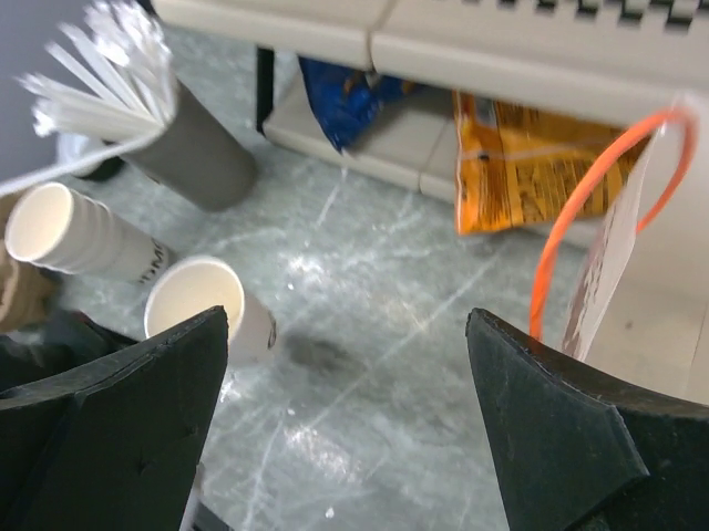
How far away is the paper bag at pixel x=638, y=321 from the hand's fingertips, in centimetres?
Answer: The gap is 36.8 cm.
